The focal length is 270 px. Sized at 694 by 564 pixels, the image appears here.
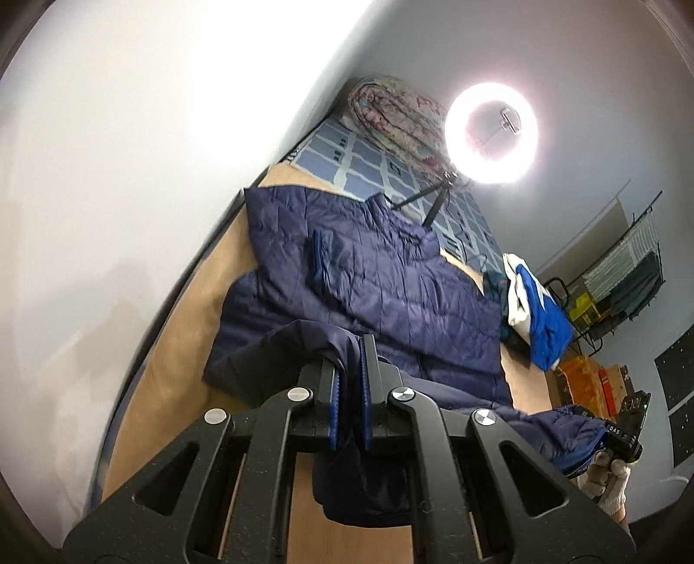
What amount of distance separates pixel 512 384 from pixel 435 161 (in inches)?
38.40

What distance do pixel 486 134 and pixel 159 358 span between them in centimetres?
75.2

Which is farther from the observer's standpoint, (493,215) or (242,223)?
(493,215)

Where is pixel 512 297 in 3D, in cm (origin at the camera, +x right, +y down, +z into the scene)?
(43.1, 6.6, 60.7)

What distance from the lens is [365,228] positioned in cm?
53.5

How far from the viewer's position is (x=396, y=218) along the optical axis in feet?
2.09

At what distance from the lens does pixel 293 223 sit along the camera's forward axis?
415 mm

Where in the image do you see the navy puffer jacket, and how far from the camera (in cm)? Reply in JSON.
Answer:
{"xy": [369, 282], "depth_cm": 42.7}

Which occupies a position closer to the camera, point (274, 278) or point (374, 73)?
point (274, 278)

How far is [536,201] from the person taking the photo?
4.837 ft

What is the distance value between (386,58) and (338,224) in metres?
1.12

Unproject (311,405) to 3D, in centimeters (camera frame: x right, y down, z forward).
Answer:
(-1.2, 4.1, 7.4)

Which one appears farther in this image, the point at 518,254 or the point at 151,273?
the point at 518,254

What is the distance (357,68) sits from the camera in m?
0.95

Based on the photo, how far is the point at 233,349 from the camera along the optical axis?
243 millimetres

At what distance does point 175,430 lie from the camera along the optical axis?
6.84 inches

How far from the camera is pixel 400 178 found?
3.053 ft

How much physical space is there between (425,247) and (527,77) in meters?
1.34
